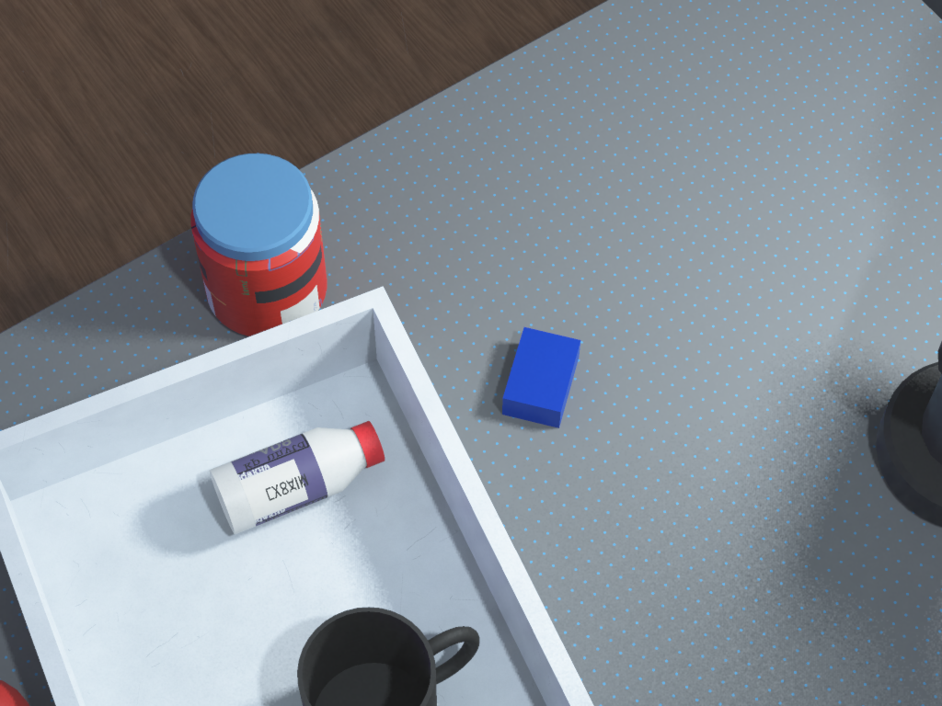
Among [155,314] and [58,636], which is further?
[155,314]

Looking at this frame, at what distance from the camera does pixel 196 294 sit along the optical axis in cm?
139.7

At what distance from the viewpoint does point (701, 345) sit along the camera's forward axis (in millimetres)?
1378

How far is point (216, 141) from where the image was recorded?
2569 millimetres

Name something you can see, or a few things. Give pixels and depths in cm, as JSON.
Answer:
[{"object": "block", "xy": [541, 377], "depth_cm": 133.6}, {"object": "jar", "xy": [258, 243], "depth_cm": 128.0}]

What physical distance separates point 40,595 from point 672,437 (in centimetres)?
44.6

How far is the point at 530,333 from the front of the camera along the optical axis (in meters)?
1.35

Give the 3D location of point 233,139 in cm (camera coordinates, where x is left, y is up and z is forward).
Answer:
(32.1, 28.9, 257.1)

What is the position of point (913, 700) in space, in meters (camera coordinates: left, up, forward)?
(-0.289, -0.227, 1.246)

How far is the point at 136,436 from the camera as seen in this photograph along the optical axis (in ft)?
4.30

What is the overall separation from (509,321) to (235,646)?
0.31 metres

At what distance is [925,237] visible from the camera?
142.4cm

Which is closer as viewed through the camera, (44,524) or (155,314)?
(44,524)

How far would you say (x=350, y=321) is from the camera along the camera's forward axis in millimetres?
1307

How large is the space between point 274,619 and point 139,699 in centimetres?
10.2

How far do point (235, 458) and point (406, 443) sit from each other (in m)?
0.12

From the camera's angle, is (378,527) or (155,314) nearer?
(378,527)

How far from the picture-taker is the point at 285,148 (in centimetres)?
256.4
